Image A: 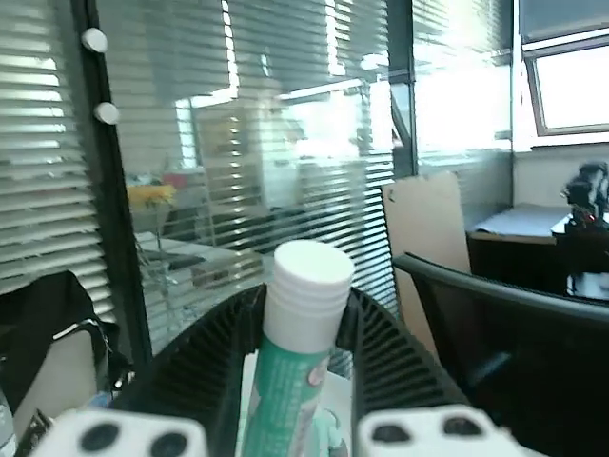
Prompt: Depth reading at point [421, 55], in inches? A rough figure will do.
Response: 51

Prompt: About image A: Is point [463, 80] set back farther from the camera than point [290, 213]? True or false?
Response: True

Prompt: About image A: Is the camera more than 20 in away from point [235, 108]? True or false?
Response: True

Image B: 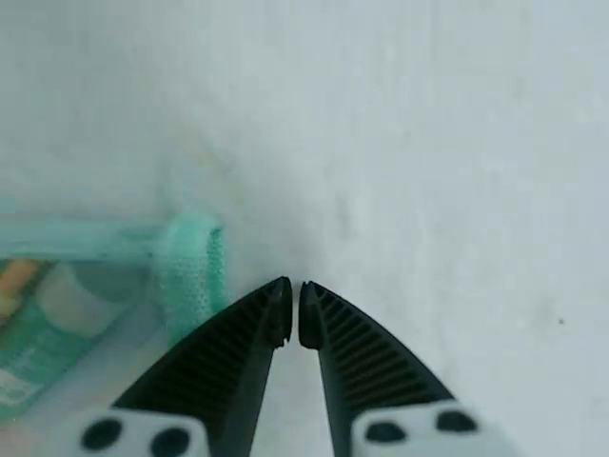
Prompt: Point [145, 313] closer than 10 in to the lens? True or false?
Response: True

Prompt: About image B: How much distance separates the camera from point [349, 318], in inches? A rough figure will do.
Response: 4

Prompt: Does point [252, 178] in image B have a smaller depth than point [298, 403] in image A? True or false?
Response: False

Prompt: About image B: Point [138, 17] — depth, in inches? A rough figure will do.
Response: 5

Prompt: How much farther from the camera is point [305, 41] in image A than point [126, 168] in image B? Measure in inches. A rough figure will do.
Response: 33

